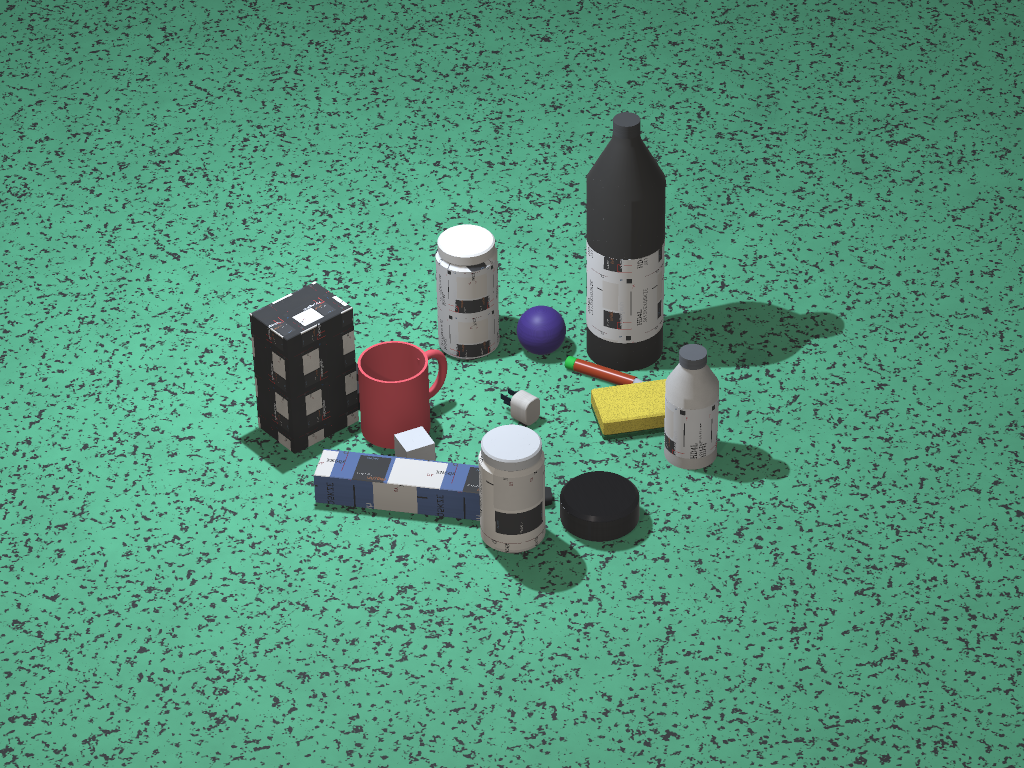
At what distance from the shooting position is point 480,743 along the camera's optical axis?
3.095m

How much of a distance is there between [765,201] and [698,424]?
1.768 feet

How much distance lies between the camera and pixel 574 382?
3.563m

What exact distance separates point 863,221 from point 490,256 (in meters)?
0.537

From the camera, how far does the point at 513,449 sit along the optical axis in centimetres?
326.2

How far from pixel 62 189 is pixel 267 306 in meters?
0.579

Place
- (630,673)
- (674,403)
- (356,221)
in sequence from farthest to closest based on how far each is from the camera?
(356,221)
(674,403)
(630,673)

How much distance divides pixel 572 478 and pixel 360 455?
23.2 cm

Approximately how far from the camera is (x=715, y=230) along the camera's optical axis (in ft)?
12.478

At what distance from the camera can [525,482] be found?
326.4 cm

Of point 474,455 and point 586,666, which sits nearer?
point 586,666

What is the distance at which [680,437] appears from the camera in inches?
134.30

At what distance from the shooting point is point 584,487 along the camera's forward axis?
335.6 cm

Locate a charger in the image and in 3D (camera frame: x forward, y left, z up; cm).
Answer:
(523, 406), at (348.3, -1.3, -2.5)

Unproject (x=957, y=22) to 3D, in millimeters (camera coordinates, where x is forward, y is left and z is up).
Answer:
(4187, -594, 482)

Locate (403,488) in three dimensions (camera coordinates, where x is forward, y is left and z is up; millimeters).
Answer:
(3361, 116, -112)

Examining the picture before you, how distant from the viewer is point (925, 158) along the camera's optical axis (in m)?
3.924

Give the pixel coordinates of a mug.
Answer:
(396, 389)

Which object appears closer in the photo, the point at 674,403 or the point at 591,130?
the point at 674,403
